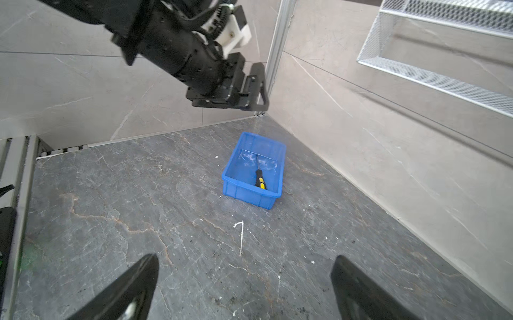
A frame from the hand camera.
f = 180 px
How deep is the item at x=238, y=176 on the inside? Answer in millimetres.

59

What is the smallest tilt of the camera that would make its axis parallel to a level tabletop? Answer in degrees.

39

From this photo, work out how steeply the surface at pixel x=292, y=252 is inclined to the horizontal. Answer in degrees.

0

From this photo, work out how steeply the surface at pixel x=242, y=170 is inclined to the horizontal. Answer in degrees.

1

